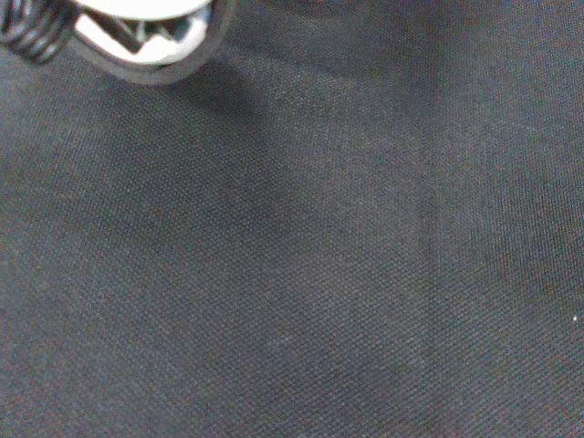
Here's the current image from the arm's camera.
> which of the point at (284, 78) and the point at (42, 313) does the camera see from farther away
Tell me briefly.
My answer is the point at (284, 78).
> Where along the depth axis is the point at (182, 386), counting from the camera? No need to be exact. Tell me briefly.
10 centimetres.
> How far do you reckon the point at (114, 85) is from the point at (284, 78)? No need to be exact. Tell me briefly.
~4 centimetres
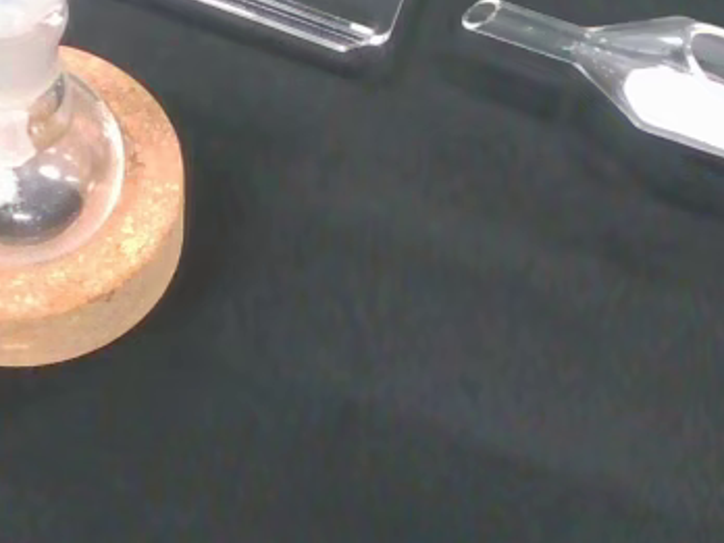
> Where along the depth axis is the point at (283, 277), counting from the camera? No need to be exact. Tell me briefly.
34 centimetres.
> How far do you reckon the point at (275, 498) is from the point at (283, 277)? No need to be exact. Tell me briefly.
~6 centimetres
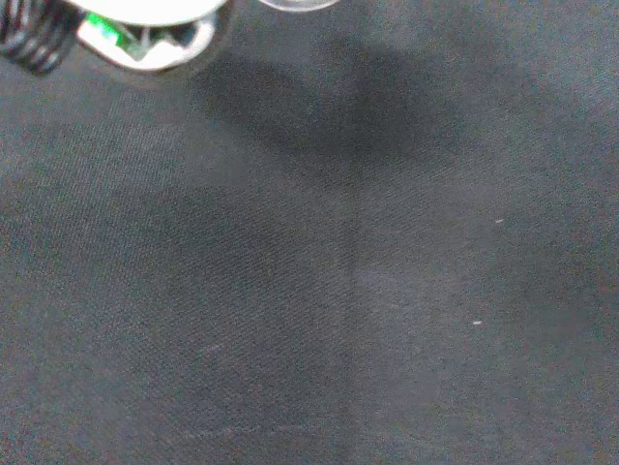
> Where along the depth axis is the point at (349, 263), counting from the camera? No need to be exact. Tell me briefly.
13 centimetres.
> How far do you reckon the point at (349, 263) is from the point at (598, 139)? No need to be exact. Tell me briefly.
~8 centimetres
